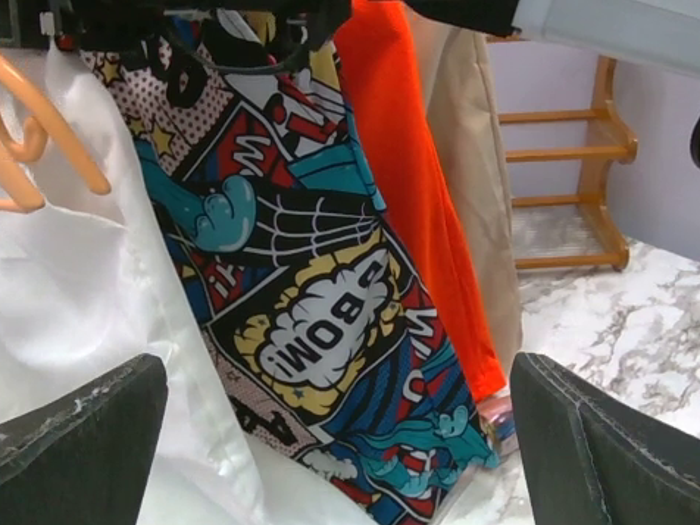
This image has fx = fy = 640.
| the fabric at (325, 334) lateral displacement | left by 25 millimetres |
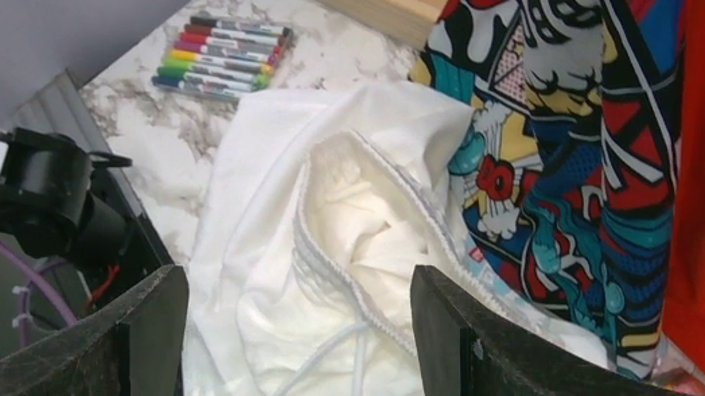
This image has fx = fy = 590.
| the fabric at (328, 189) lateral displacement | right by 11 millimetres |
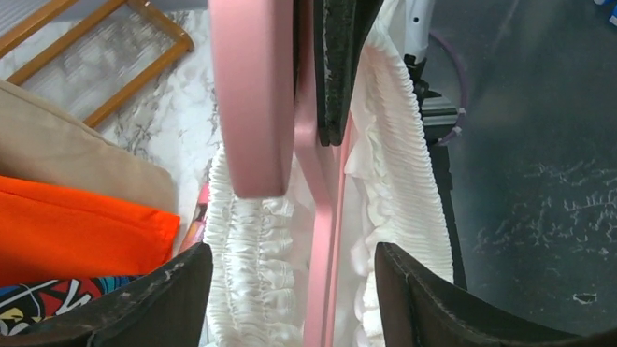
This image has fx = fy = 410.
| the fabric at (9, 231) lateral displacement | left by 229 millimetres |
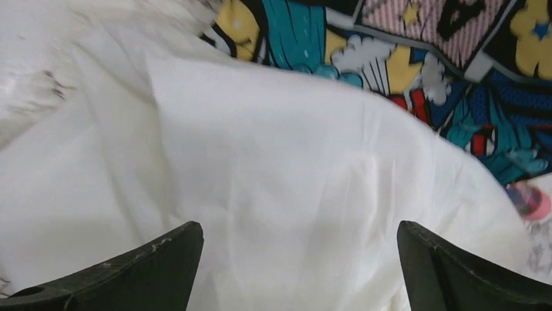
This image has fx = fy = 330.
| the fabric at (510, 69) lateral displacement | right by 134 millimetres |
